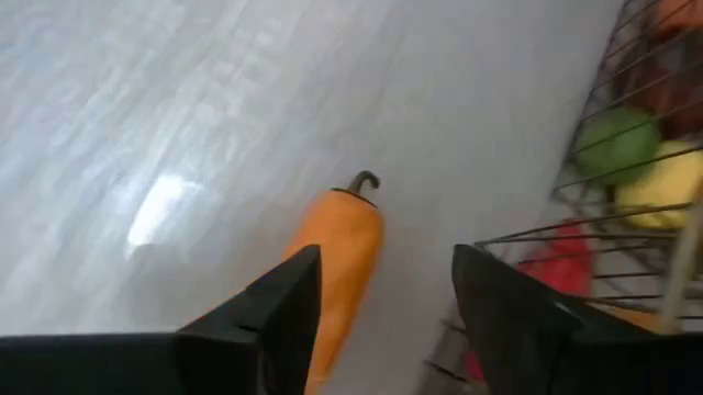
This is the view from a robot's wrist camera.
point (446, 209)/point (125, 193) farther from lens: point (446, 209)
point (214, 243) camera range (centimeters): 17.3
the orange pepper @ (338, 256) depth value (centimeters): 15.7
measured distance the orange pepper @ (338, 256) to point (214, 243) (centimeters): 6.3
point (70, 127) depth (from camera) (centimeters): 15.6
